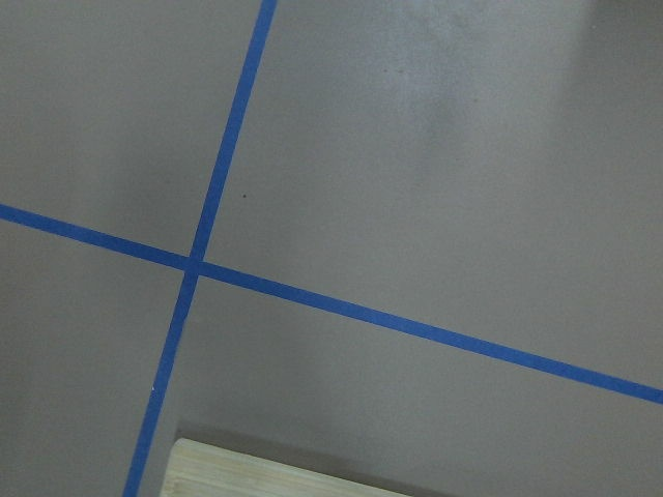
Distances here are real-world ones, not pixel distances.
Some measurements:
The spot at pixel x=97, y=28 is how far from the spot at pixel x=589, y=216? A rough figure will do.
About 368 mm

I need to know: is the spot at pixel x=409, y=278 over 200 mm from the camera? (Y/N)
Y

Distance between the spot at pixel x=197, y=373 and the spot at pixel x=84, y=324 please
A rough figure will do.
About 86 mm

Find out if the spot at pixel x=197, y=373 is farther than 600 mm from the camera
(Y/N)
N

i need the depth for the spot at pixel x=614, y=440
A rough figure will do.
About 345 mm

